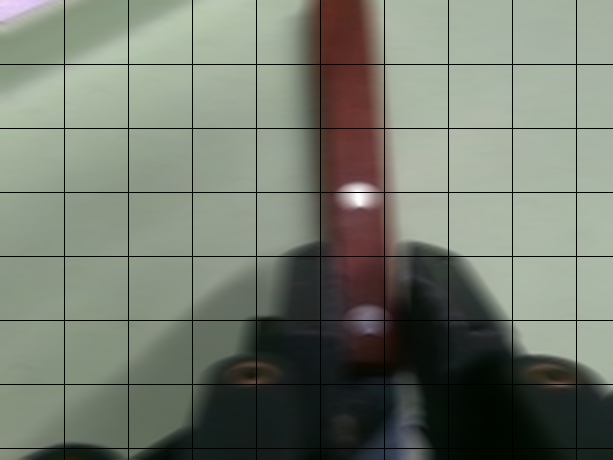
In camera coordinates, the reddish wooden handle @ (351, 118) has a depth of 11.3 cm.
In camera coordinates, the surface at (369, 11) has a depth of 13.3 cm.
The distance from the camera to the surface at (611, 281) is 13.4 cm.
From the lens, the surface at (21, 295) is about 10.5 cm away.
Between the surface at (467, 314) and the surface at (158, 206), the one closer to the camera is the surface at (467, 314).
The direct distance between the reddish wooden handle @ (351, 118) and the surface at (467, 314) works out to 5.3 cm.
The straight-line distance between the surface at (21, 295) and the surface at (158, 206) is 3.2 cm.
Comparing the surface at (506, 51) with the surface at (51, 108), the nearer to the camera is the surface at (51, 108).
